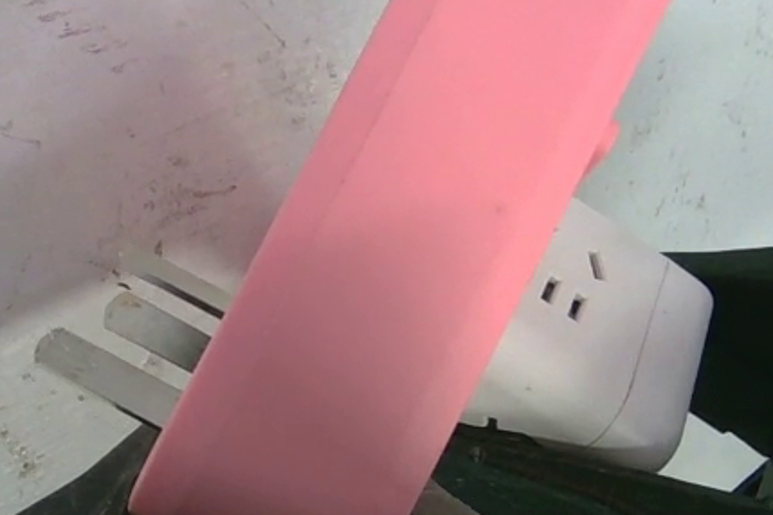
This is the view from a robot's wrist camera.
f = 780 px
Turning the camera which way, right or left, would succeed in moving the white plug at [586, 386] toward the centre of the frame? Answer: right
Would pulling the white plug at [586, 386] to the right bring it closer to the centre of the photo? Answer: no
